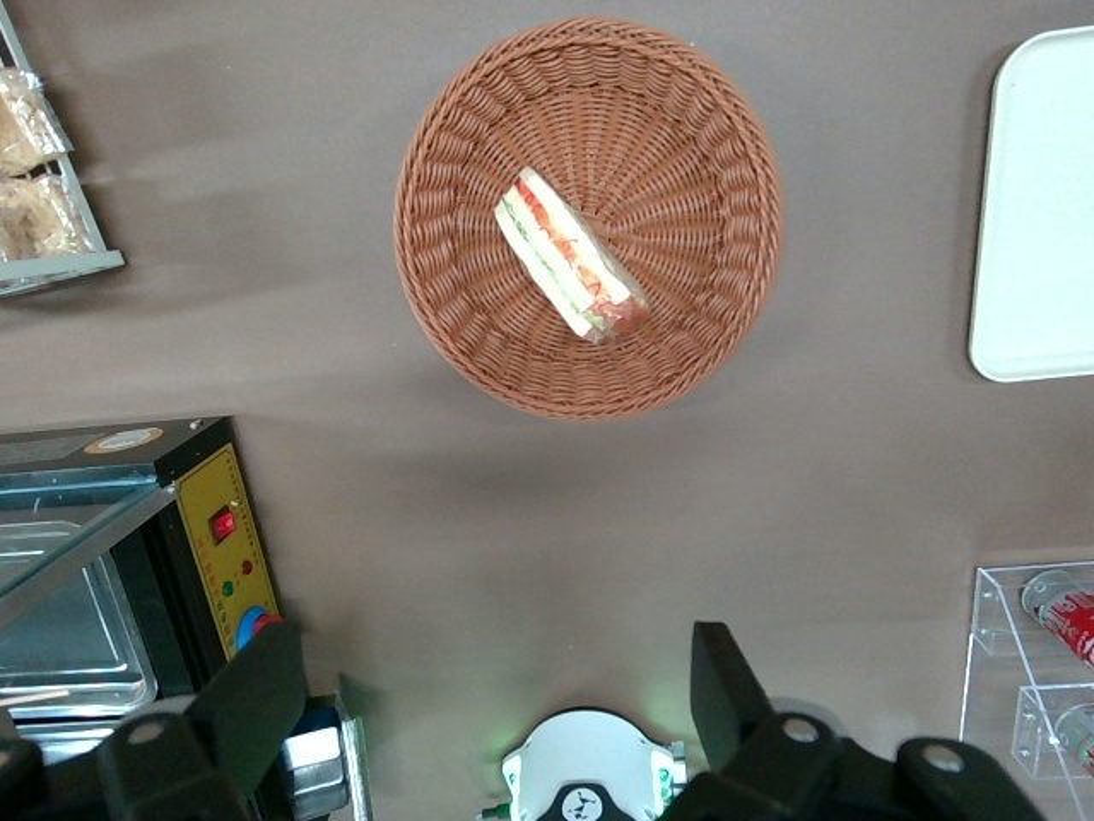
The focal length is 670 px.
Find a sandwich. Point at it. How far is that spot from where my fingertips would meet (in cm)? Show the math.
Where the fingertips would meet: pixel (502, 631), depth: about 16.3 cm
Sandwich: pixel (568, 257), depth: about 46.3 cm
Ahead = object depth - fingertip depth = 46.3 - 16.3 = 30.0 cm
Right of the fingertips: about 2.4 cm
Down from the fingertips: about -16.5 cm
Total distance = sqrt(ahead^2 + right^2 + down^2) = sqrt(30.0^2 + 2.4^2 + (-16.5)^2) = 34.3 cm
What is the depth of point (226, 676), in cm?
12.1
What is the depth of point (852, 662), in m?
0.680
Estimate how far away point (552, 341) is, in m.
0.573
